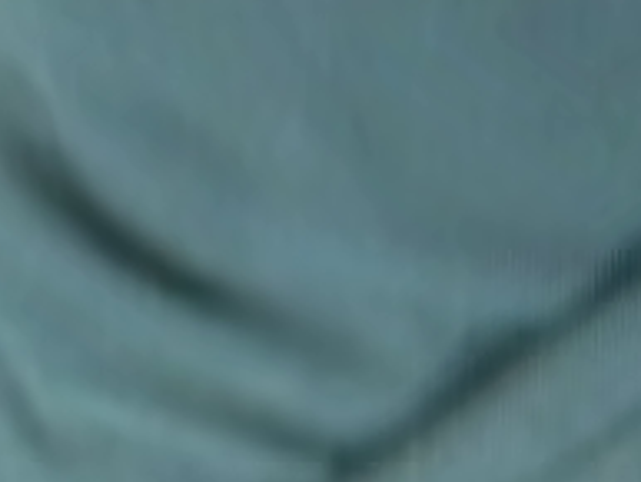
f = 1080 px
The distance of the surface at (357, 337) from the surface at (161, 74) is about 0.077 m.
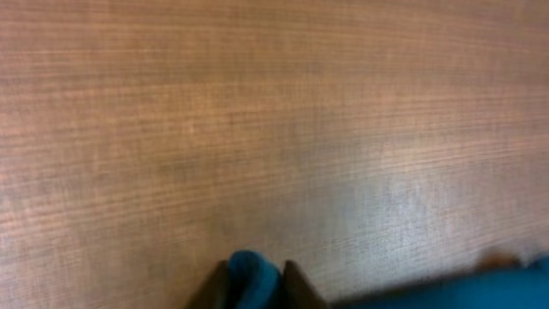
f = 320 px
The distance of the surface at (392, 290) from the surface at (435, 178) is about 0.056 m.
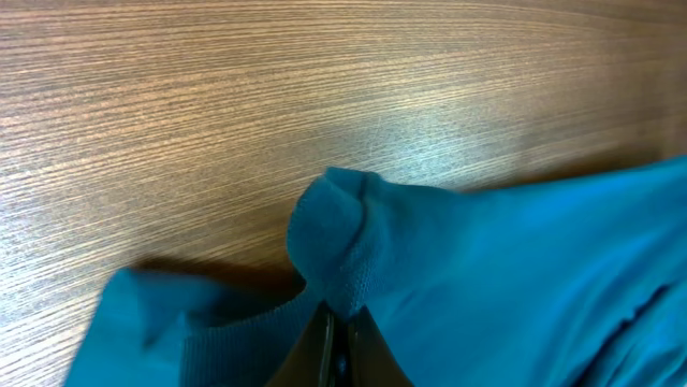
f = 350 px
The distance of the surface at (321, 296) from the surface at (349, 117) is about 0.149 m.
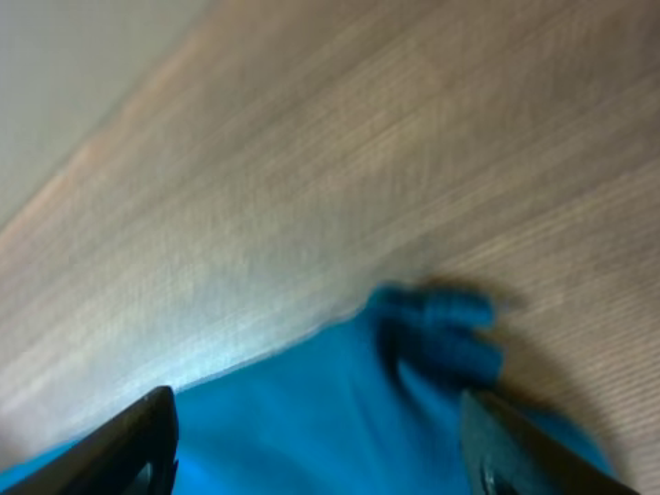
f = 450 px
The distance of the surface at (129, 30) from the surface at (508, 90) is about 0.256 m.
